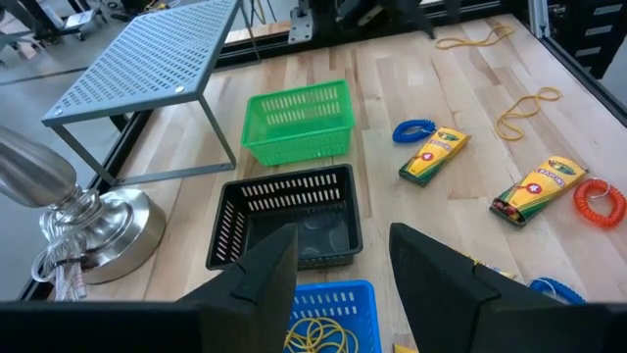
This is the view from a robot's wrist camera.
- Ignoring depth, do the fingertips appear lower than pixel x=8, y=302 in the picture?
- No.
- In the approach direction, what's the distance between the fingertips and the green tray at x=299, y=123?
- 41 centimetres.
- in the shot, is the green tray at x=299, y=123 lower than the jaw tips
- No.
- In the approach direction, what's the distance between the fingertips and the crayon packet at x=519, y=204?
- 20 centimetres.
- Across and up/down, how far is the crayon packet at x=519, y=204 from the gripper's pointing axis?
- Right by 20 centimetres / down by 8 centimetres.
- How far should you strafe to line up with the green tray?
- Left by 4 centimetres.
